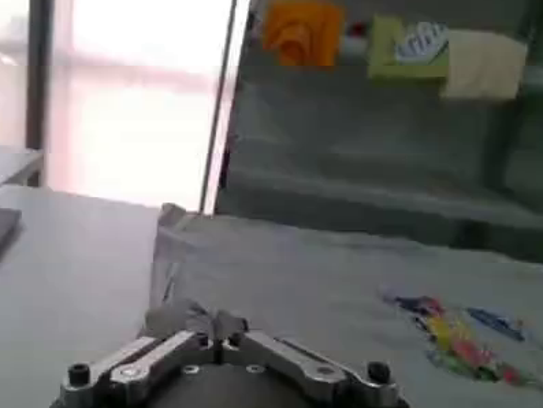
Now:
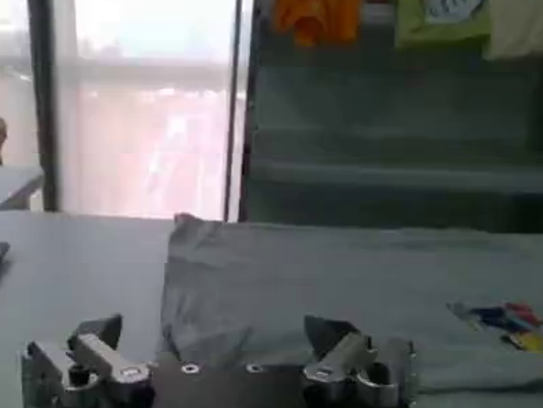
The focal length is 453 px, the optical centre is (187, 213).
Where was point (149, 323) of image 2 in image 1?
[141, 284]
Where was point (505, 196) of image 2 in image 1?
[452, 222]
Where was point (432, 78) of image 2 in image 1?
[399, 109]
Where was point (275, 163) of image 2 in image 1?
[250, 169]
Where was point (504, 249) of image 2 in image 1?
[431, 258]
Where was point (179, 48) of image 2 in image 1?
[171, 53]
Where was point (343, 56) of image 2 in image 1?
[322, 79]
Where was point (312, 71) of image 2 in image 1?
[292, 90]
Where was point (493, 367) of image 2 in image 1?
[402, 337]
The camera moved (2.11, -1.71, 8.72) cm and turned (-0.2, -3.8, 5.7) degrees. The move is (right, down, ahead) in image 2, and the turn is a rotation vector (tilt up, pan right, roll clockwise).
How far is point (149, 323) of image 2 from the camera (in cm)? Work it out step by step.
Same point in image 1: (141, 284)
Lens distortion: small
With the camera's turn undone = (141, 284) rotated by (0.2, 3.8, -5.7) degrees = (178, 285)
Disparity in y = 285 - 323 = -38 px
Pixels from centre = 285 - 213 = 72 px
Depth = (focal length × move down - pixels from centre × move ahead) / disparity = (453 × (-1.71) - 72 × 8.72) / (-38) = (-774.63 - 627.84) / (-38) = -1402.47 / (-38) = 36.9 cm
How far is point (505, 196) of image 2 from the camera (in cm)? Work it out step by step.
Same point in image 1: (452, 222)
Lens distortion: small
With the camera's turn undone = (452, 222) rotated by (0.2, 3.8, -5.7) degrees = (493, 192)
Disparity in x = 493 - 505 = -12 px
Pixels from centre = 493 - 187 = 306 px
Depth = (focal length × move right - pixels from centre × move ahead) / disparity = (453 × 2.11 - 306 × 8.72) / (-12) = (955.83 - 2668.32) / (-12) = -1712.49 / (-12) = 142.7 cm
